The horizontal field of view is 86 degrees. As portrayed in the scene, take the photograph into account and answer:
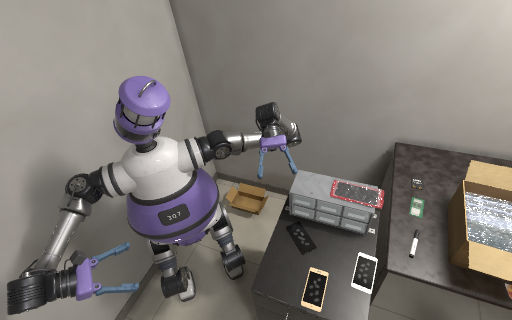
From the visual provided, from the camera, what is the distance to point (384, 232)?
1311 mm

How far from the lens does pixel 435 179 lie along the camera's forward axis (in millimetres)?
1360

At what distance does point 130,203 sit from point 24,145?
43.3cm

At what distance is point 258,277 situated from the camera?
44.78 inches

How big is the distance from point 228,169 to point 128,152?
1.43 meters

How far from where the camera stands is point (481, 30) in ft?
3.66

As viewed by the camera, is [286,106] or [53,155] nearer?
[53,155]

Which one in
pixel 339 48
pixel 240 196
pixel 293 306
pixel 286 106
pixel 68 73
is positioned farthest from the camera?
pixel 240 196

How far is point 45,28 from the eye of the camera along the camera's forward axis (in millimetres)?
1014

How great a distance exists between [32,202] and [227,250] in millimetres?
929

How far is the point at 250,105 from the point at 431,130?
1.06 metres

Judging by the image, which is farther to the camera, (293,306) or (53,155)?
(53,155)

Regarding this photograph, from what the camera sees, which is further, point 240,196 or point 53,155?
point 240,196

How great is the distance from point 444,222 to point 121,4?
5.753 ft

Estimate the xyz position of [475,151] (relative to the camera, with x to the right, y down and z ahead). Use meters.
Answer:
(1.166, -0.045, 1.460)

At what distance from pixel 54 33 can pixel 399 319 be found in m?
2.19

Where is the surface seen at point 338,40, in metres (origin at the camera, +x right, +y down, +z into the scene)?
(0.406, -0.588, 1.351)

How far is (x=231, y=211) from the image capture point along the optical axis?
225.8 centimetres

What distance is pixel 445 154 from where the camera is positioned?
4.842ft

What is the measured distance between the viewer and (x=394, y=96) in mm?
1430

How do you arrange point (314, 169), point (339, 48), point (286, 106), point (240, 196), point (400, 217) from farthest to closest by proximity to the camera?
point (240, 196)
point (314, 169)
point (286, 106)
point (339, 48)
point (400, 217)

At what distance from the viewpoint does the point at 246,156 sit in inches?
86.57

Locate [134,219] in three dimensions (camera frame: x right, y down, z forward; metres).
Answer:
(-0.501, 0.245, 1.133)
